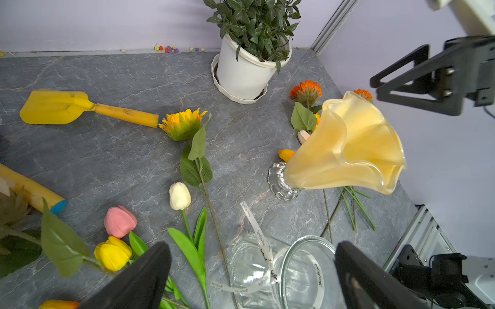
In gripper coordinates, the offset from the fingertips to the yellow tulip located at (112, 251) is 19 cm left, 13 cm down and 9 cm forward.
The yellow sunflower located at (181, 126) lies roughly 28 cm from the fingertips.
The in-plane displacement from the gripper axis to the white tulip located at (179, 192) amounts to 12 cm left and 10 cm down.
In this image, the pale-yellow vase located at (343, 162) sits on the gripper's right.
